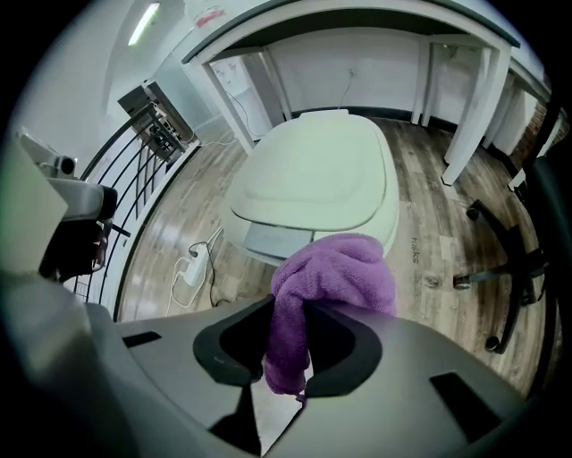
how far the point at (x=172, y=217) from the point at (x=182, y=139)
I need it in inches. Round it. Around 61 in.
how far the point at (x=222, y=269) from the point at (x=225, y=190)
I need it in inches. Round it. Around 22 in.
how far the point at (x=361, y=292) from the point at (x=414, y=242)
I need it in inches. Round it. Around 21 in.
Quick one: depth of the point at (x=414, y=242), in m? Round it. The depth is 0.41 m.
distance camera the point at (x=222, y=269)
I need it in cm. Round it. 60 cm.
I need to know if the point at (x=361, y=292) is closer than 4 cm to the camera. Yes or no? no
